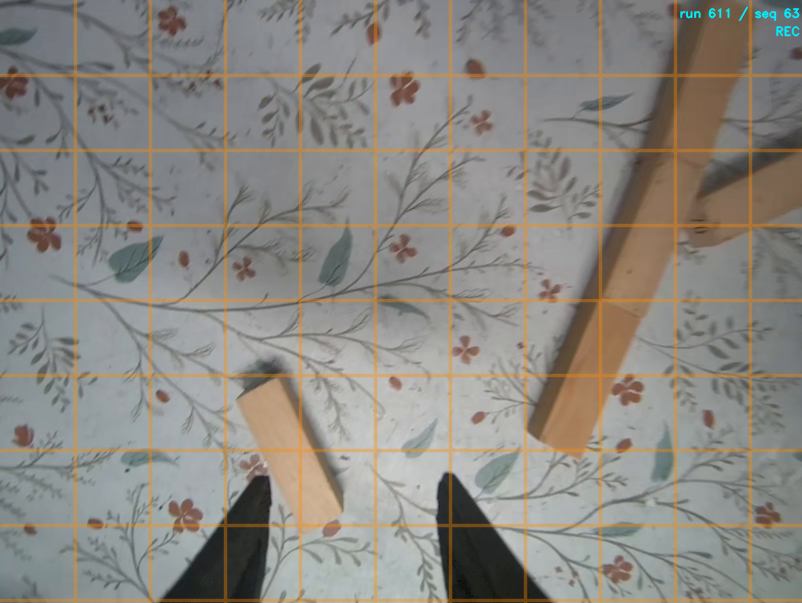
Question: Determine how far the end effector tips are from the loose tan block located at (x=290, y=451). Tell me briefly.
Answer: approx 8.4 centimetres

